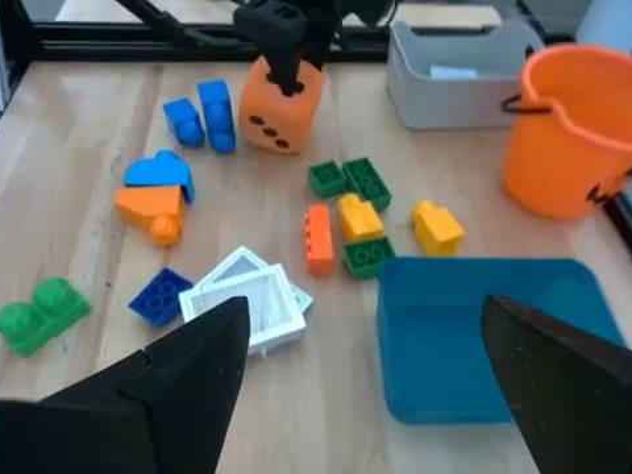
In which lateral direction, left or right, does the small green brick near (369, 252) sit relative to the gripper? Answer in a sentence.
The lateral correction needed for the small green brick near (369, 252) is to the right.
How far ahead of your fingertips is the small green brick near (369, 252), counting only the way the gripper faces? A rough figure will do. Answer in a sentence.
Looking down the gripper's axis, the fingertips are behind the small green brick near (369, 252) by 11 in.
